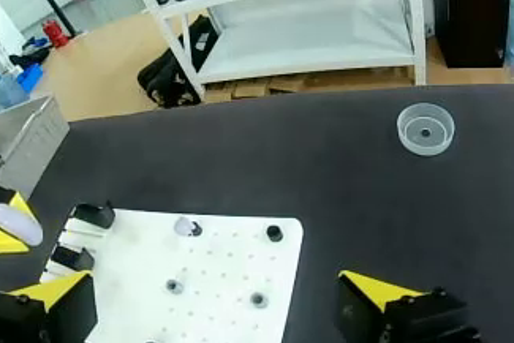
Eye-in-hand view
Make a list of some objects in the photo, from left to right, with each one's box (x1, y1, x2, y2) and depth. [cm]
black backpack: [138, 16, 218, 107], 180.4 cm
white metal shelf: [199, 11, 416, 85], 165.4 cm
cardboard box: [204, 82, 234, 103], 174.3 cm
cardboard box: [232, 77, 269, 100], 167.8 cm
cardboard box: [304, 68, 413, 92], 144.2 cm
clear round container: [397, 103, 455, 156], 29.7 cm

